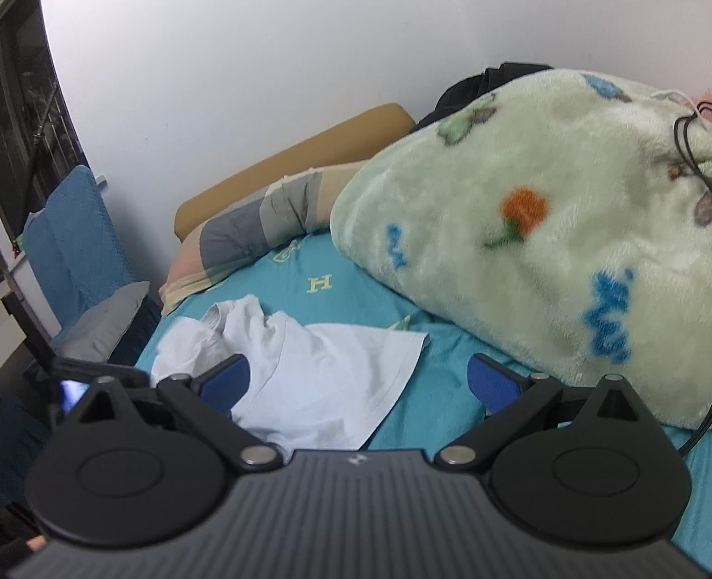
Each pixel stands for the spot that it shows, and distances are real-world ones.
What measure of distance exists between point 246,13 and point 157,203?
29.79 inches

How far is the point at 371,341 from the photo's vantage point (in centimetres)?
36.2

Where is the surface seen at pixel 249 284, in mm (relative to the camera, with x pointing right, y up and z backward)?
(-209, 9, -645)

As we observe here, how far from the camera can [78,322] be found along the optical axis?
0.917 metres

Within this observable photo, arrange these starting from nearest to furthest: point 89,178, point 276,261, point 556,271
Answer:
point 556,271, point 276,261, point 89,178

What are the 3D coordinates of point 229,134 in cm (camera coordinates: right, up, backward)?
(-42.7, 51.6, -100.7)

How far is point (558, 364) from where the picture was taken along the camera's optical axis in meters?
0.222

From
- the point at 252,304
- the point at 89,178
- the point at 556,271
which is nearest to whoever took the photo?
the point at 556,271

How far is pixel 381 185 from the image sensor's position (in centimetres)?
36.6

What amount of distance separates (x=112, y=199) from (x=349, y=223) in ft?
3.879

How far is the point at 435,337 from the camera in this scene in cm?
36.5

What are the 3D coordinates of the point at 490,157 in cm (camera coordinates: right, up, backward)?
(11.3, 10.9, -25.4)

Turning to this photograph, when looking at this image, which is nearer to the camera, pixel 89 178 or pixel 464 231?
pixel 464 231

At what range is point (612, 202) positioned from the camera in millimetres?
190

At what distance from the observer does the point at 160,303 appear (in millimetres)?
1169

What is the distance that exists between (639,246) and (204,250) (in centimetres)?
77.4

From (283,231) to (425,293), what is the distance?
0.467 meters

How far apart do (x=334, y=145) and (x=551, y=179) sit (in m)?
0.840

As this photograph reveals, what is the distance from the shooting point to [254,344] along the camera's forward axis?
42.3 cm

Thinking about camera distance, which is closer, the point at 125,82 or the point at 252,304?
the point at 252,304

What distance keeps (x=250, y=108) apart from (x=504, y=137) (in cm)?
98.6

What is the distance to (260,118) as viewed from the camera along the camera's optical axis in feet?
3.258

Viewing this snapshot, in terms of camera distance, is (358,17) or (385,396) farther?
(358,17)
